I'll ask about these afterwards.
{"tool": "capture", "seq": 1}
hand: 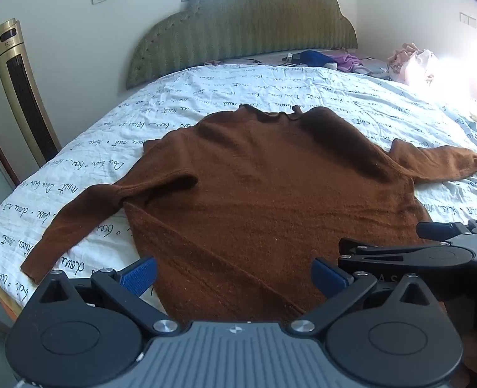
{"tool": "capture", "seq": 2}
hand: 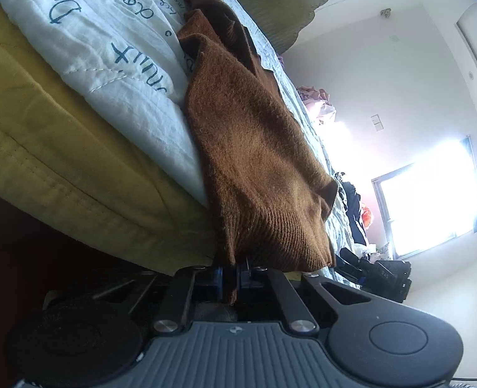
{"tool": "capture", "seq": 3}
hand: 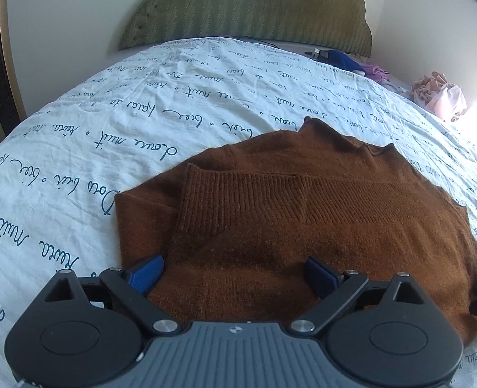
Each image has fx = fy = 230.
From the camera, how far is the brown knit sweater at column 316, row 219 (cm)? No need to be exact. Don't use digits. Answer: Nineteen centimetres
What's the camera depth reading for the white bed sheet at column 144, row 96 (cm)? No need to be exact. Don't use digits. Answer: Twenty-seven centimetres
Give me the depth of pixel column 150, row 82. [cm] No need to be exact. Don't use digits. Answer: Thirty centimetres
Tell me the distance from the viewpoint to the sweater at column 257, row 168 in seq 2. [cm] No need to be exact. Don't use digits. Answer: Seventeen centimetres
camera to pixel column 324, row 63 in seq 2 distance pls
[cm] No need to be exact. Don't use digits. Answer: Two hundred sixteen centimetres
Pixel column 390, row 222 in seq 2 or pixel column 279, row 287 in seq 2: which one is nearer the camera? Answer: Pixel column 279, row 287 in seq 2
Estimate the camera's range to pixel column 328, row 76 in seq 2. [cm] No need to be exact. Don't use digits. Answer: Two hundred eighteen centimetres
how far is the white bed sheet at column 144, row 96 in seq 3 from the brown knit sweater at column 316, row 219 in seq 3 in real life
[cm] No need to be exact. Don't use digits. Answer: Twenty-five centimetres
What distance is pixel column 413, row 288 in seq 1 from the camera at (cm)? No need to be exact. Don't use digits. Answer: Seven centimetres
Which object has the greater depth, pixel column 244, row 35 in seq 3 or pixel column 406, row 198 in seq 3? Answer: Pixel column 244, row 35 in seq 3
